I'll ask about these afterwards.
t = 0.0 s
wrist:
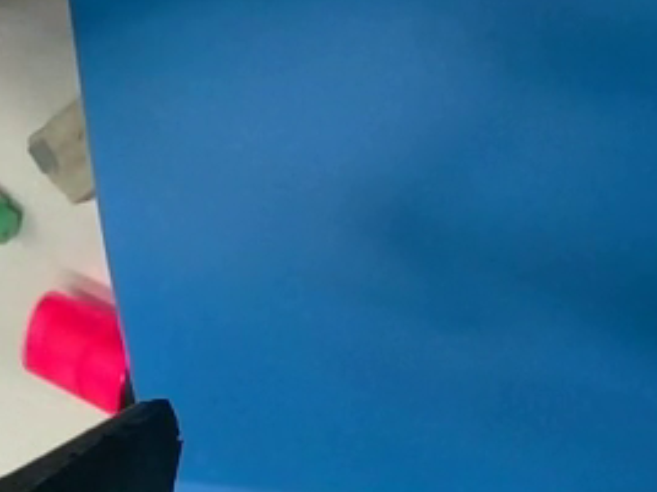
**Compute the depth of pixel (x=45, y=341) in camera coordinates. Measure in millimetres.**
267

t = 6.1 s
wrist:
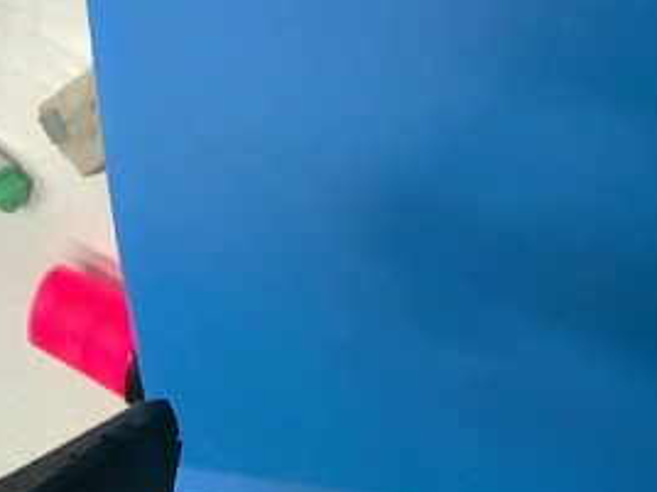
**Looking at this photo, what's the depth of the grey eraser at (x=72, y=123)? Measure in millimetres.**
244

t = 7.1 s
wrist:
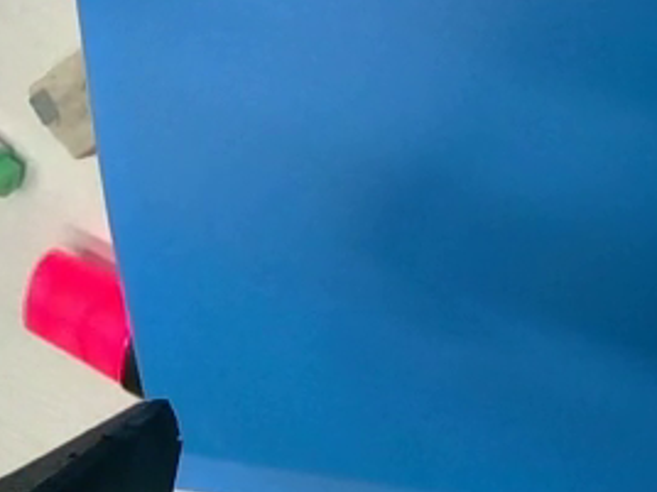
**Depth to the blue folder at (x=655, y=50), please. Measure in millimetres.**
162

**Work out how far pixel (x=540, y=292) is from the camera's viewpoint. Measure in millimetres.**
185

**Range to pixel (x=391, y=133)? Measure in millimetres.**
188

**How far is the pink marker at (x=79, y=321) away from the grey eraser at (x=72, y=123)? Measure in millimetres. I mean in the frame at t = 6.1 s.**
50

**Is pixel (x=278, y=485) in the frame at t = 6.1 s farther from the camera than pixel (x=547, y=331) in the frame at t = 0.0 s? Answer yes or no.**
yes

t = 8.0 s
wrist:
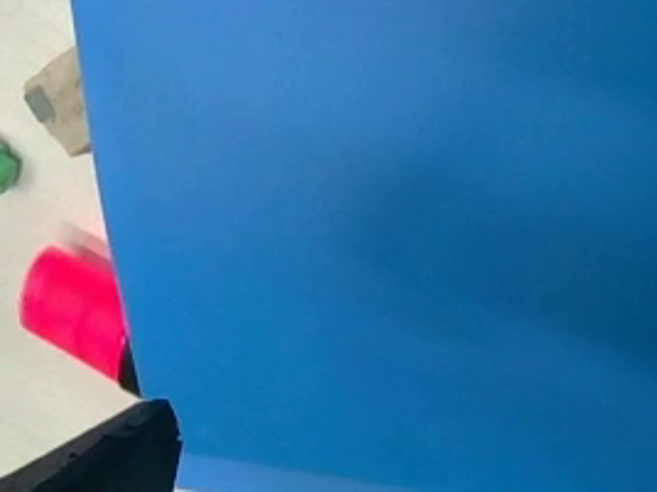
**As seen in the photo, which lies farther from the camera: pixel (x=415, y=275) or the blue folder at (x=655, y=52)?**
pixel (x=415, y=275)

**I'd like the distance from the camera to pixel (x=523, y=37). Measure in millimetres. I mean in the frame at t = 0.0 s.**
184

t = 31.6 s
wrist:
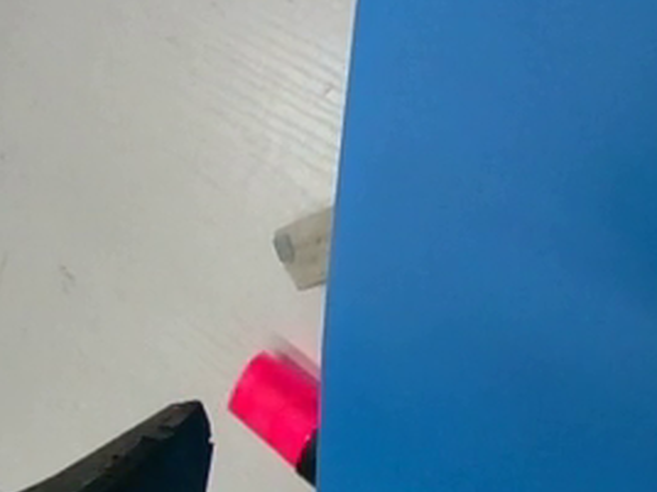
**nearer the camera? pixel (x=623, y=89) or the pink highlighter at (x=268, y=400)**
pixel (x=623, y=89)

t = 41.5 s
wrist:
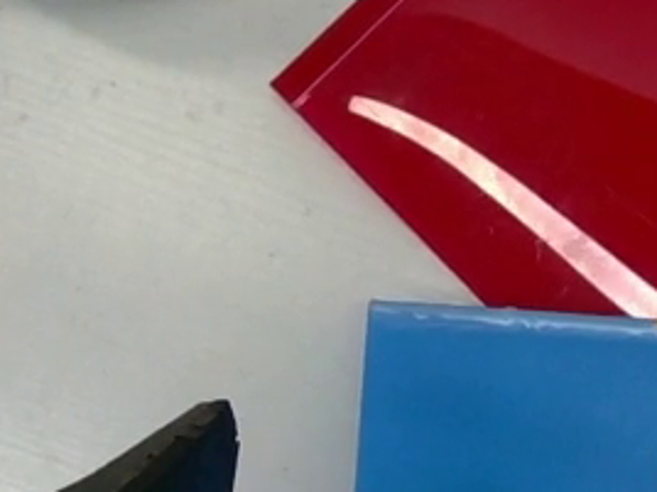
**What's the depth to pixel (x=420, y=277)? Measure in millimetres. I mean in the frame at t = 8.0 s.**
193

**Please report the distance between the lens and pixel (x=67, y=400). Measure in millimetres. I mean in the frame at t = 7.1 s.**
284

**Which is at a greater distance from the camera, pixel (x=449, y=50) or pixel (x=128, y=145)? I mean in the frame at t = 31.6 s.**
pixel (x=128, y=145)

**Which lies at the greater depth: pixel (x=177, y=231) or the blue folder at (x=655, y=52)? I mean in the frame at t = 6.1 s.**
pixel (x=177, y=231)

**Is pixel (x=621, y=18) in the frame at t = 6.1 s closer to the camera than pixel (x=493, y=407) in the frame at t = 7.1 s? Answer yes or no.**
yes

